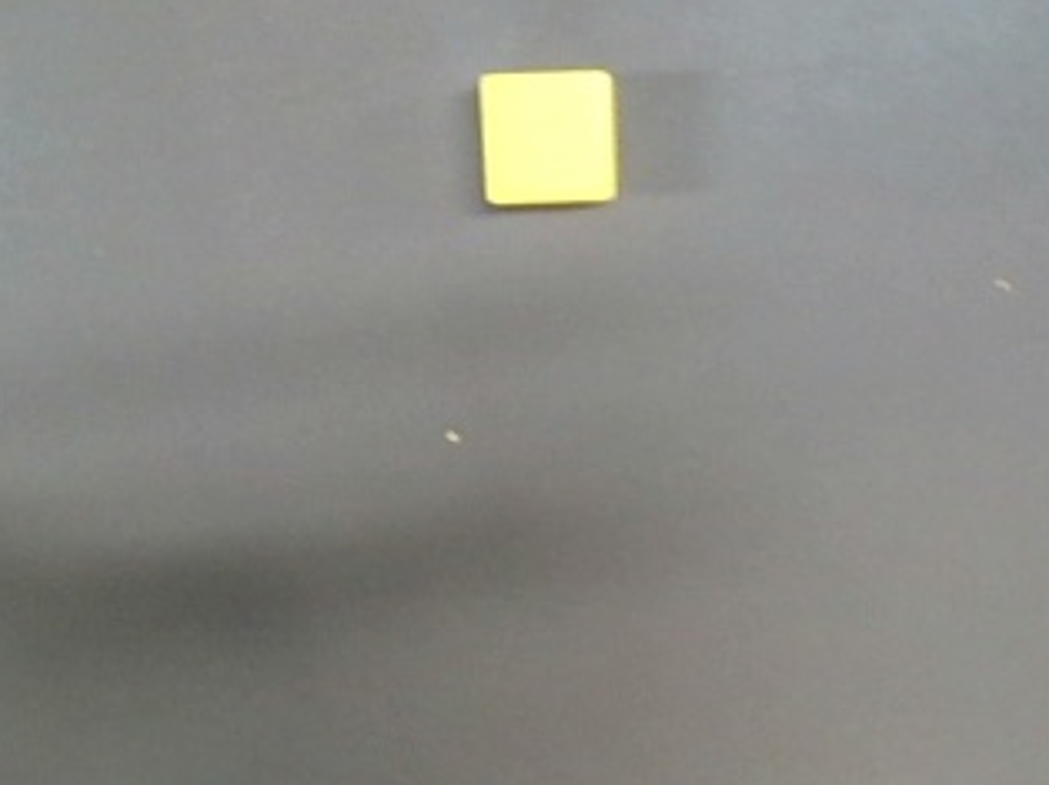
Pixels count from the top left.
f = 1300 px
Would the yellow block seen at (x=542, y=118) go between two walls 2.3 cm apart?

no

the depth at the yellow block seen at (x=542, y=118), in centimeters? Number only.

50.3

